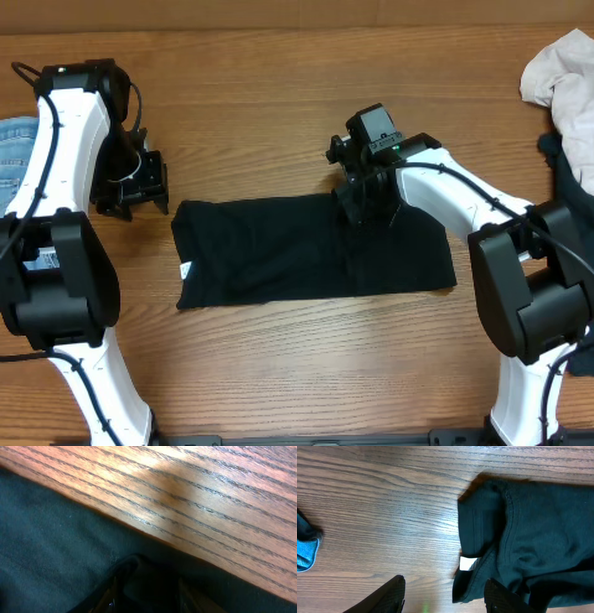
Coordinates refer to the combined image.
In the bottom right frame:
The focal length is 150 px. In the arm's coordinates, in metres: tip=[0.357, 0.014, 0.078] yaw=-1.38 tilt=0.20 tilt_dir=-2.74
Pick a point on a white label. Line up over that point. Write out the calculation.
White label: pixel (469, 563)
Going straight down, the gripper lands at: (442, 512)
Offset right in the picture: about 0.036 m
Offset up in the picture: about -0.075 m
Picture right, in the arm's axes = (cos(yaw), sin(yaw)) = (cos(-1.38), sin(-1.38)) = (0.190, -0.982)
Picture up, in the arm's axes = (-sin(yaw), cos(yaw)) = (0.982, 0.190)
Move = offset right * picture right + offset up * picture up = 0.036 * (0.190, -0.982) + (-0.075) * (0.982, 0.190) = (-0.067, -0.050) m
New position = tip + move = (0.357, 0.014) + (-0.067, -0.050) = (0.290, -0.036) m
Distance to move = sqrt((-0.067)^2 + (-0.050)^2) = 0.084 m
Lined up before the move (within 0.02 m)? 0.084 >= 0.02, so no
